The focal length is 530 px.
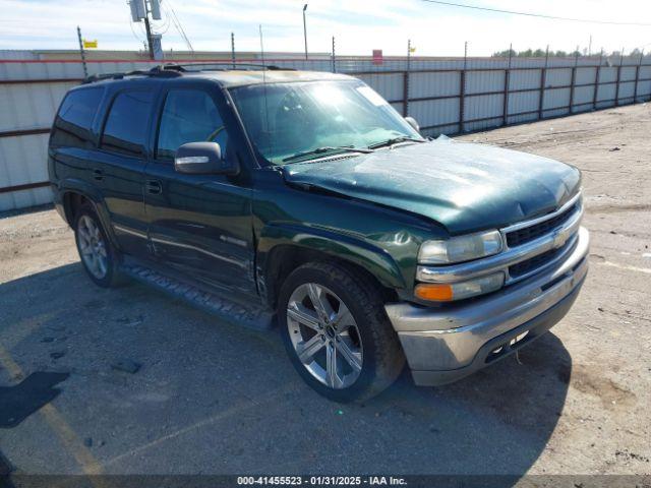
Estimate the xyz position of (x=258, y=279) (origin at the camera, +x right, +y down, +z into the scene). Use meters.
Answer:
(-0.45, 0.24, 3.54)

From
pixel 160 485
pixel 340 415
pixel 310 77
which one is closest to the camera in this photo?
pixel 160 485

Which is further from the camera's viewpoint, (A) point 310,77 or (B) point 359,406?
(A) point 310,77

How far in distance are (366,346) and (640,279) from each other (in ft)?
11.3

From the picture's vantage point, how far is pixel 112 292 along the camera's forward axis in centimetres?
539

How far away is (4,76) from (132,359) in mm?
7881

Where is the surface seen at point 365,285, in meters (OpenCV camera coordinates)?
(0.22, 0.23, 2.95)

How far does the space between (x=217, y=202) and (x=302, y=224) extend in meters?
0.85

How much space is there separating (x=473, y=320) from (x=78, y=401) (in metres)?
2.62

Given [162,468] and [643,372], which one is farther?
[643,372]

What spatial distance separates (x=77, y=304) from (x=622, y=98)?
3594 centimetres

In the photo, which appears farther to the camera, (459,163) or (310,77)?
(310,77)

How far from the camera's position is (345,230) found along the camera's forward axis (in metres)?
2.89

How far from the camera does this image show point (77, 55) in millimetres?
29828

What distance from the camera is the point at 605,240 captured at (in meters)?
6.30

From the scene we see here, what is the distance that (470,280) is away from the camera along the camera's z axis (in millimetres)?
2674

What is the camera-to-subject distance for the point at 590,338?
3951 mm

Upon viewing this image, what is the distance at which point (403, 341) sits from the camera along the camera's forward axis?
277 cm

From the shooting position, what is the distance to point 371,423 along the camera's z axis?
313 centimetres

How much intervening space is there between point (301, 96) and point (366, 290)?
5.72 feet

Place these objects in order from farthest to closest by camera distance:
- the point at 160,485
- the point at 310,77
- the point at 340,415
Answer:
the point at 310,77
the point at 340,415
the point at 160,485

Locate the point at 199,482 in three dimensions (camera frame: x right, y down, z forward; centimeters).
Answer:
(-65, 123, 273)

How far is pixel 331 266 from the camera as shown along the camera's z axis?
306cm
